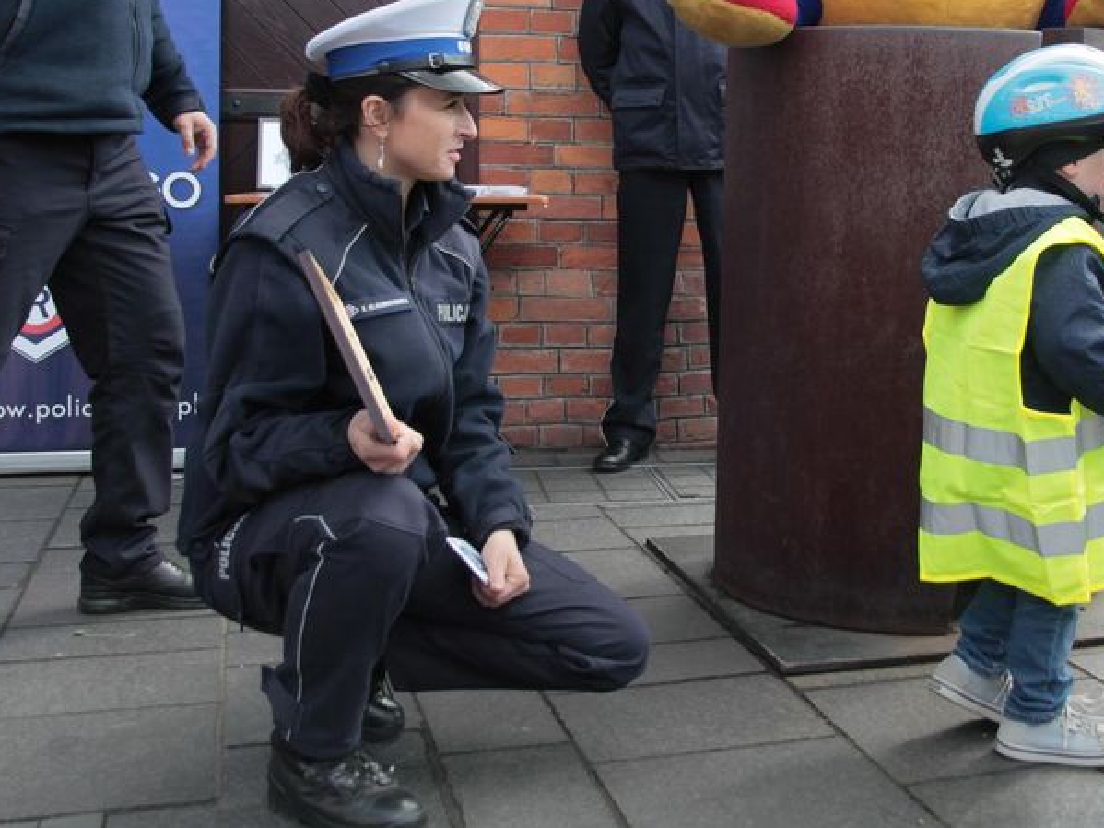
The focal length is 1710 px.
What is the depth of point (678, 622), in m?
4.184
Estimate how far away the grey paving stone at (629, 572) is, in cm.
461.7
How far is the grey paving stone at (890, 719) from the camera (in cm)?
344.1
